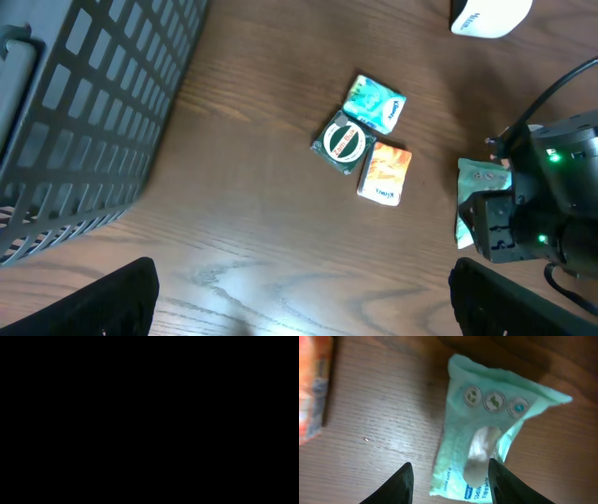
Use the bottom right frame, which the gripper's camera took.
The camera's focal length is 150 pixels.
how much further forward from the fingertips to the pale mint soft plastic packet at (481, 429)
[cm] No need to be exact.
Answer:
Roughly 3 cm.
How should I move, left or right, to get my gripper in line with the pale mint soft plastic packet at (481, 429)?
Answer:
Should be right.
